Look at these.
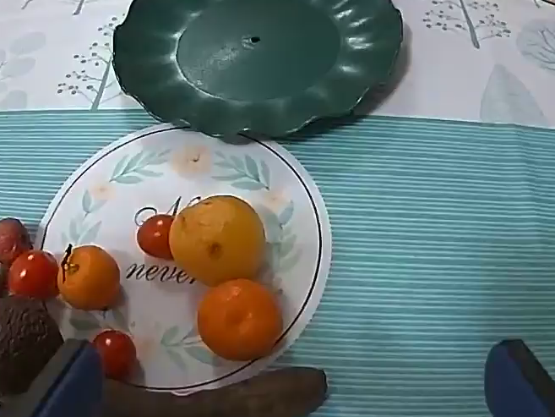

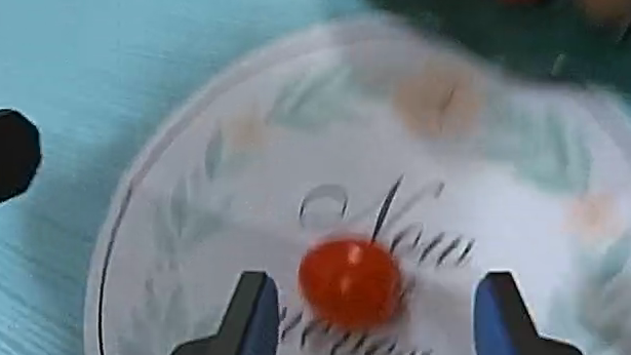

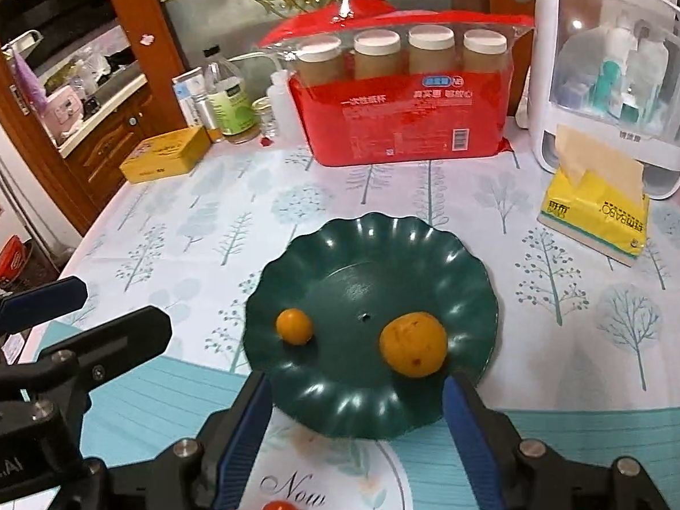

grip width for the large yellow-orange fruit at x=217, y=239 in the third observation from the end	54 mm
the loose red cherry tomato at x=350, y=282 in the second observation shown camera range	168 mm
